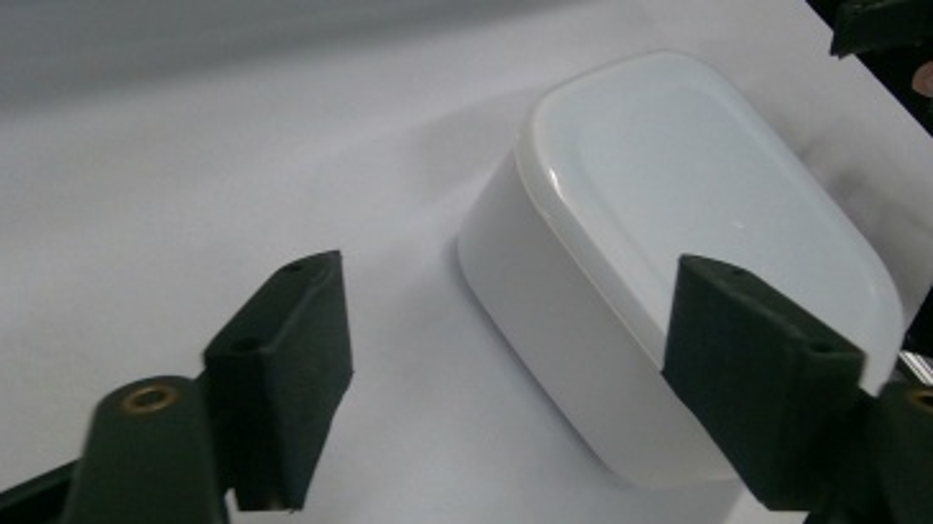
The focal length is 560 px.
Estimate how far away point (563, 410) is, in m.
0.18
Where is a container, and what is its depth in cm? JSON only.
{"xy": [699, 164], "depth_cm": 16.9}
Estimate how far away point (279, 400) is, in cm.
7.6
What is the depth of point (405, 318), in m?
0.18
